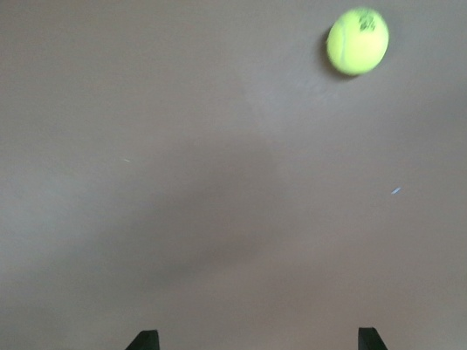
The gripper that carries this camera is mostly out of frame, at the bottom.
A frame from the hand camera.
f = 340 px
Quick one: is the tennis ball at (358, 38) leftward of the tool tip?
No
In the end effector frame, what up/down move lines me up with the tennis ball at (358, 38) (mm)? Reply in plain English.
For the arm to point straight at the tennis ball at (358, 38), its up/down shift in the gripper's own frame is 222 millimeters up.
